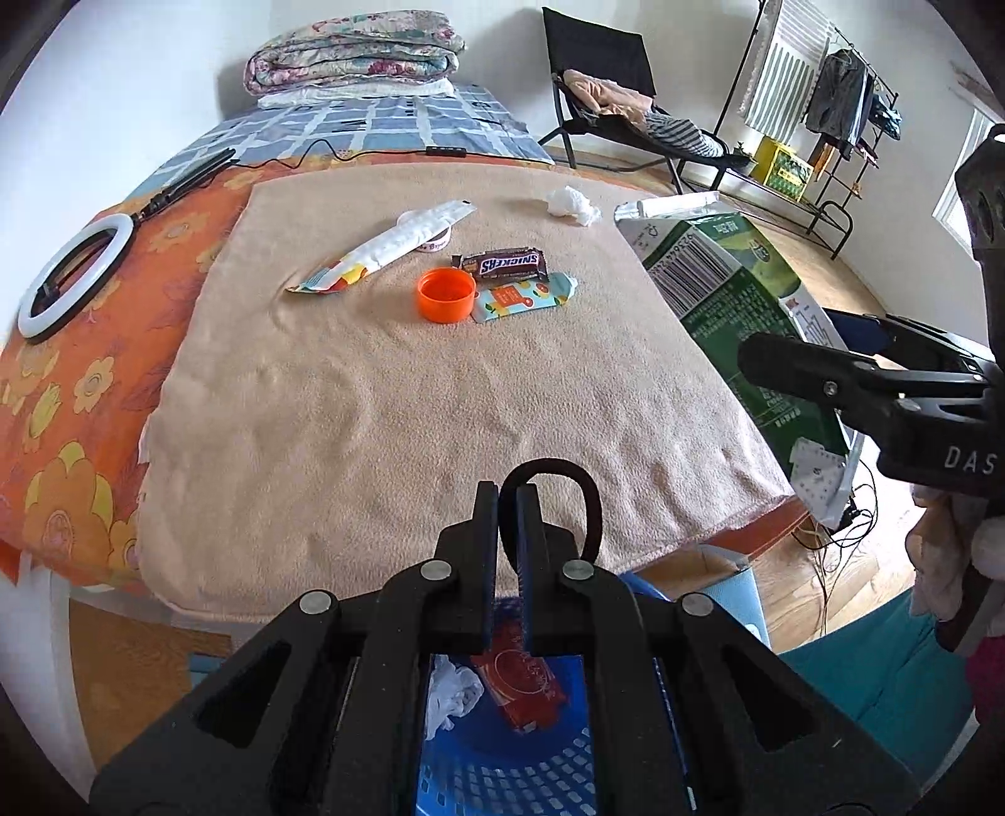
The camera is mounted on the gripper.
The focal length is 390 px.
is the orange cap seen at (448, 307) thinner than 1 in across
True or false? false
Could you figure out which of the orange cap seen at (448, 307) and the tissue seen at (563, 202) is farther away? the tissue
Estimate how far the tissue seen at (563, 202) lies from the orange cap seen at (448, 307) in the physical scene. 24.7 cm
